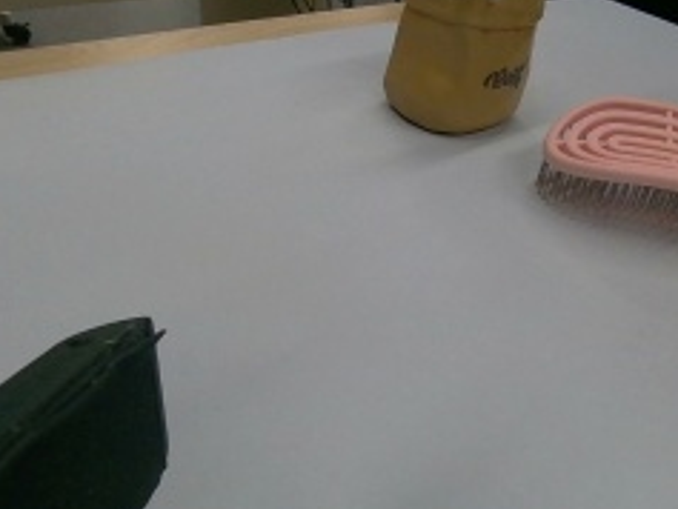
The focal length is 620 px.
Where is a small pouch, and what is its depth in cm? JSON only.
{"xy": [462, 44], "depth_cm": 32.1}
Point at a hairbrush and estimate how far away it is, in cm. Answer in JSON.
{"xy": [653, 164], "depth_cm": 28.7}
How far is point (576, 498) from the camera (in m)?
0.181
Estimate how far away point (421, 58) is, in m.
0.334
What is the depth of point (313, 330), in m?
0.220
